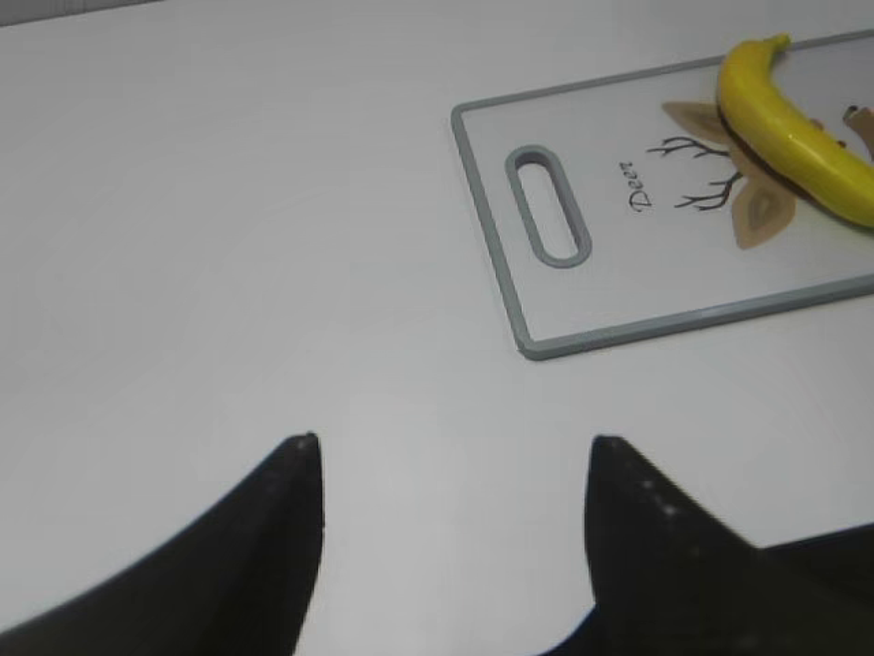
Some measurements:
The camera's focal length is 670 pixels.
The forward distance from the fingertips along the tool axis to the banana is 36.7 centimetres.
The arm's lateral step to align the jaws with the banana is 22.5 centimetres to the right.
